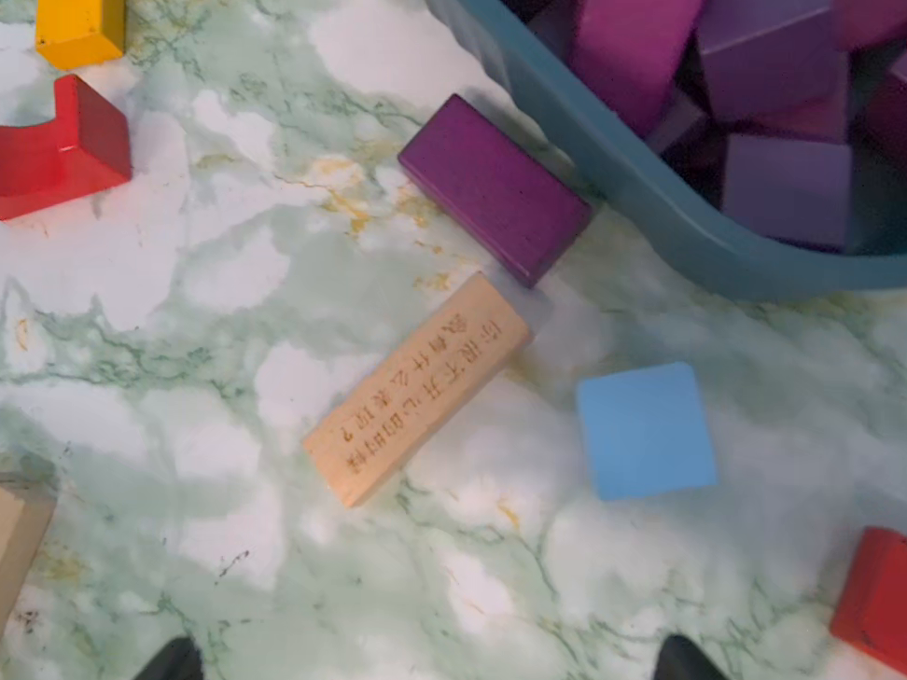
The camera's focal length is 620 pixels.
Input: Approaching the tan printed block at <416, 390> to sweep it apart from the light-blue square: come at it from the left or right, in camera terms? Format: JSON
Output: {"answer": "right"}
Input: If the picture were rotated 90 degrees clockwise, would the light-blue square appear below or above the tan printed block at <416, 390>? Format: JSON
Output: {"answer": "below"}
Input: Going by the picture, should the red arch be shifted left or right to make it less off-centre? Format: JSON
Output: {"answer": "right"}
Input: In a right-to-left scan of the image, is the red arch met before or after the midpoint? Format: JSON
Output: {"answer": "after"}
